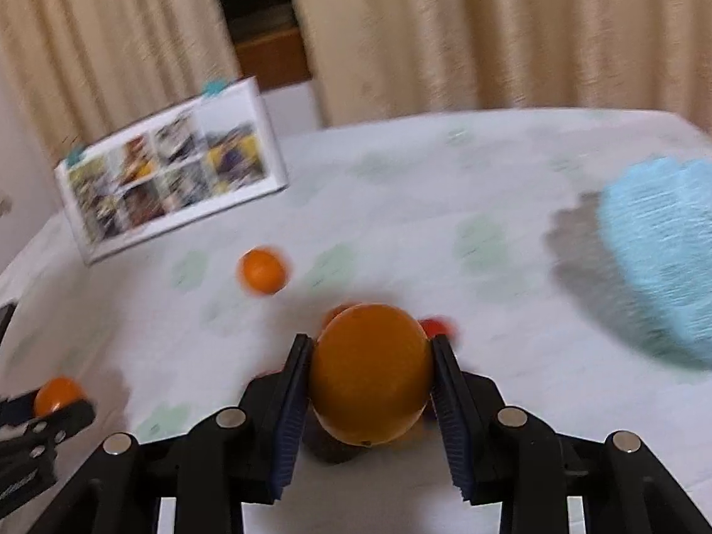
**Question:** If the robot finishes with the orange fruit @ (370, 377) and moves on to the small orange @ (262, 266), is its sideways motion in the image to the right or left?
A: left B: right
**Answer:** A

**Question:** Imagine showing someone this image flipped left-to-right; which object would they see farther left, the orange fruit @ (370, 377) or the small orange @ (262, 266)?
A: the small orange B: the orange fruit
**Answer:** B

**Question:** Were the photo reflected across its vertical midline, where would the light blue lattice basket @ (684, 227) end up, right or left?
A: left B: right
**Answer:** A

